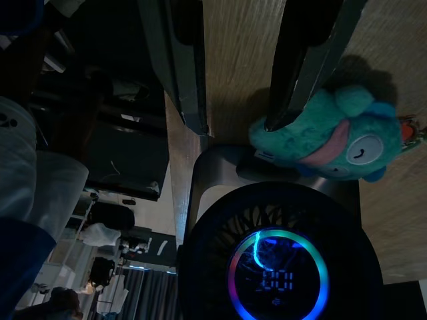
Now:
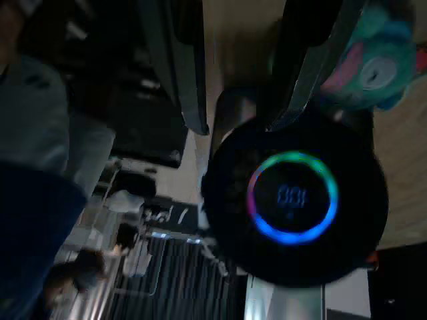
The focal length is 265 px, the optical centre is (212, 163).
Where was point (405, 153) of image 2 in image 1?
[388, 206]
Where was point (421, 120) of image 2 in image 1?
[404, 179]
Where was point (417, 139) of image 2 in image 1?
[400, 195]
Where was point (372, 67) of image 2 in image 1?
[359, 145]
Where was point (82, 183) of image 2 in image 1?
[49, 227]
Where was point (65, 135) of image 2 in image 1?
[34, 175]
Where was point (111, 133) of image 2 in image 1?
[84, 170]
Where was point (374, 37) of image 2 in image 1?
[360, 117]
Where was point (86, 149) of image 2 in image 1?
[57, 188]
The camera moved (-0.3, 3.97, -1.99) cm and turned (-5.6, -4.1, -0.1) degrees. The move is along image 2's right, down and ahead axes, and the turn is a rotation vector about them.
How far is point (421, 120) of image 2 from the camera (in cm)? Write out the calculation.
Same point in image 1: (404, 179)
Lens distortion: small
Without the rotation = (404, 179) rotated by (5.6, 4.1, 0.1) degrees = (434, 154)
Shift in y = 154 - 120 = 34 px
Pixels from centre = 154 - 163 = -9 px
Depth = (focal length * move down - pixels from centre * move ahead) / shift = (265 * 3.97 - (-9) * (-1.99)) / 34 = (1052.05 - 17.91) / 34 = 1034.14 / 34 = 30.4 cm
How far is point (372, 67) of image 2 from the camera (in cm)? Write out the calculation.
Same point in image 1: (359, 145)
Lens distortion: small
Without the rotation = (359, 145) rotated by (5.6, 4.1, 0.1) degrees = (387, 118)
Shift in y = 118 - 67 = 51 px
Pixels from centre = 118 - 163 = -45 px
Depth = (focal length * move down - pixels from centre * move ahead) / shift = (265 * 3.97 - (-45) * (-1.99)) / 51 = (1052.05 - 89.55) / 51 = 962.5 / 51 = 18.9 cm
